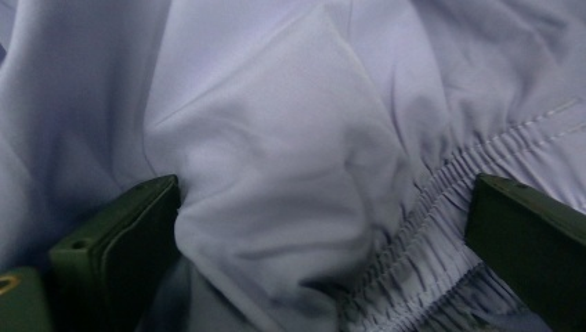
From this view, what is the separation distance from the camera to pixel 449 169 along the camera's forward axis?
0.317ft

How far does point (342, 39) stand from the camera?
0.302ft

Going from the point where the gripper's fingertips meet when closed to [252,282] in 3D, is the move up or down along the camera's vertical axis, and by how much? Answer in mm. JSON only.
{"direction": "down", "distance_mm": 26}

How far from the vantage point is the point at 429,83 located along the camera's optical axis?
0.094 metres

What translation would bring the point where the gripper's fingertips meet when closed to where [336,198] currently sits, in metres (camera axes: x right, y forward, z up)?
(0.003, -0.026, -0.002)

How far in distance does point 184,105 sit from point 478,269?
101mm

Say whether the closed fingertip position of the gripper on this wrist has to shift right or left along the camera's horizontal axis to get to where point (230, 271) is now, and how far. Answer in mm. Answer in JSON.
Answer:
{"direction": "left", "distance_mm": 28}

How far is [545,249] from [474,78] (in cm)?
5.7

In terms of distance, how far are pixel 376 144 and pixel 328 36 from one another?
36mm

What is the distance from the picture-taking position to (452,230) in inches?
3.61

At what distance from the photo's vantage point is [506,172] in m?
0.095

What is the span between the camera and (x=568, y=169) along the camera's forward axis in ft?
0.306

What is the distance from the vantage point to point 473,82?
0.098m

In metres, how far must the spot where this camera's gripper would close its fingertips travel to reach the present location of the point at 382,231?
0.030

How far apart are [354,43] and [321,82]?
18mm

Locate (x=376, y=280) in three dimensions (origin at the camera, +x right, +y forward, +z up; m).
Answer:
(0.025, 0.091, -0.034)

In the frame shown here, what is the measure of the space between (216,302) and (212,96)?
0.199 ft

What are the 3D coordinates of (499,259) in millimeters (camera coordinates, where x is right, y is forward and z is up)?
(56, 81, -25)

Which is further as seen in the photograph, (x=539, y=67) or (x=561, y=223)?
(x=539, y=67)

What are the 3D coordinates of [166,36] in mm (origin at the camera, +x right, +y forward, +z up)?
(-39, 92, 40)

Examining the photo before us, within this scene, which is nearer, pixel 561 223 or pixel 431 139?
pixel 561 223

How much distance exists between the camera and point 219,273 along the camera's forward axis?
0.281 feet

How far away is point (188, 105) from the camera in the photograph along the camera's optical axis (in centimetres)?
8.9

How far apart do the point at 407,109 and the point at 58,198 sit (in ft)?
0.345

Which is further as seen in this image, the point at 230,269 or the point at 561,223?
the point at 230,269
